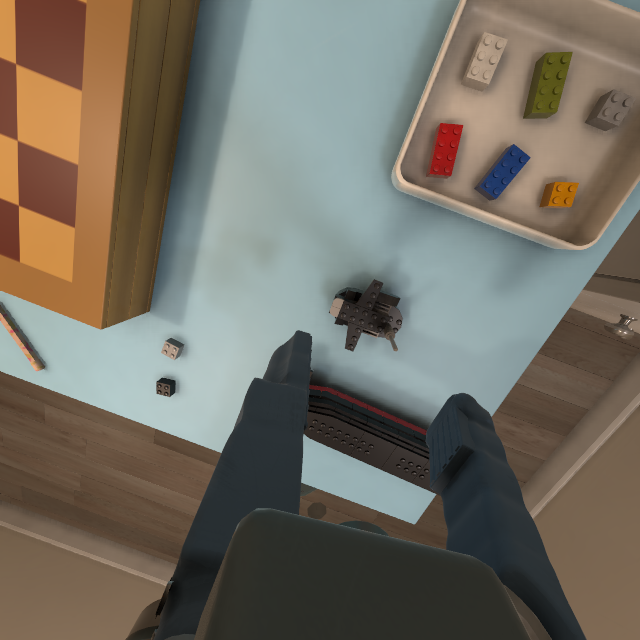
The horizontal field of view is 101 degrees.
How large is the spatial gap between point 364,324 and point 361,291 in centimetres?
3.2

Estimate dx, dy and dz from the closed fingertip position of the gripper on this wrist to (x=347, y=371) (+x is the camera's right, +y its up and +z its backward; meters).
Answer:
(0.037, -0.030, -0.114)

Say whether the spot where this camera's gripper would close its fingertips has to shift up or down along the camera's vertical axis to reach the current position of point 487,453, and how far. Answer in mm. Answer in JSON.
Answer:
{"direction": "down", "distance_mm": 31}

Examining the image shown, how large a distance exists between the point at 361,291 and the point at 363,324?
0.032 metres

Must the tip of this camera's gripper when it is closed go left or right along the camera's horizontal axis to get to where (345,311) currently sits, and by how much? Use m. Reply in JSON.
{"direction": "right", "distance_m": 0.030}

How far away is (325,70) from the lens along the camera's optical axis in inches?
7.47

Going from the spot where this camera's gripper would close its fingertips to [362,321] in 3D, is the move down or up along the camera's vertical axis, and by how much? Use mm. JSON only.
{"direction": "up", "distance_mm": 21}

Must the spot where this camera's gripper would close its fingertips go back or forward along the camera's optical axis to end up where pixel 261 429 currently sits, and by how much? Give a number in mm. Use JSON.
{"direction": "back", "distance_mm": 77}

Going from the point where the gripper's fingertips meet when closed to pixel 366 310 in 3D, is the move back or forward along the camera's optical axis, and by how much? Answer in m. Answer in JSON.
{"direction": "forward", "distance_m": 0.063}

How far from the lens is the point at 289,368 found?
10.5 centimetres

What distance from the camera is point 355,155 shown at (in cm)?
20.4

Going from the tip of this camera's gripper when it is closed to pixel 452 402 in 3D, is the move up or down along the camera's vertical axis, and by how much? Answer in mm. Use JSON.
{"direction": "down", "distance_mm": 21}

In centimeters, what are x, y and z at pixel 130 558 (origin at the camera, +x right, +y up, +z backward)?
(-115.4, -145.3, -158.0)

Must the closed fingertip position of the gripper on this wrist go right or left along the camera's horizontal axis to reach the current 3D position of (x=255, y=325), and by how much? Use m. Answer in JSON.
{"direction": "left", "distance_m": 0.055}

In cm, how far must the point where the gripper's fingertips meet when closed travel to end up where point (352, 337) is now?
7.9

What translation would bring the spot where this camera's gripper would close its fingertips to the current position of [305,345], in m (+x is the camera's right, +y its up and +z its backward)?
(0.002, 0.010, 0.021)

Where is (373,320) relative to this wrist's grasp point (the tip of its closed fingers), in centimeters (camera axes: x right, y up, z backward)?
(5.3, 2.2, -6.5)

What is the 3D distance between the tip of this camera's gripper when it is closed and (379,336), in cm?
10.3

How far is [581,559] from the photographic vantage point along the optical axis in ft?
2.934

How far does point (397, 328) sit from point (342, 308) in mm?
54
